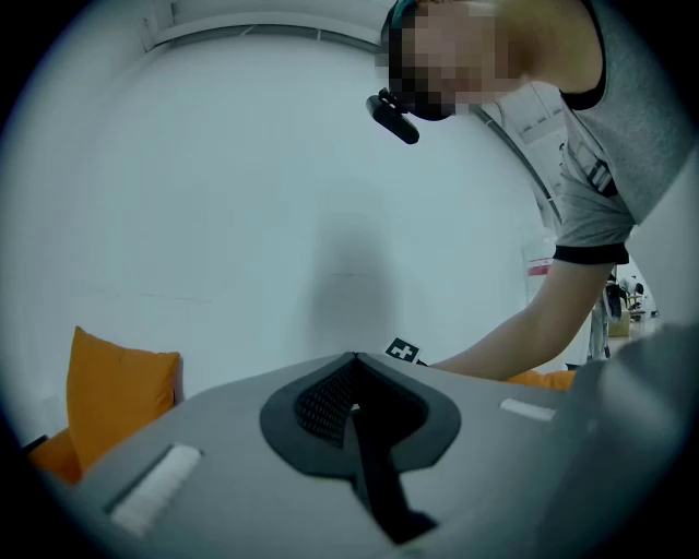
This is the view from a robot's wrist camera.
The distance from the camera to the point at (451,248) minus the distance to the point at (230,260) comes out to 8.7 in.
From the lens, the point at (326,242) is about 15.8 in away.
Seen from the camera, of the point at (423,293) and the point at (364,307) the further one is the point at (423,293).
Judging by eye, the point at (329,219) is 16.2 in from the camera.
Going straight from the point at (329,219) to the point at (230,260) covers 10.1 in.
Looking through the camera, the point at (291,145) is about 15.4 in away.
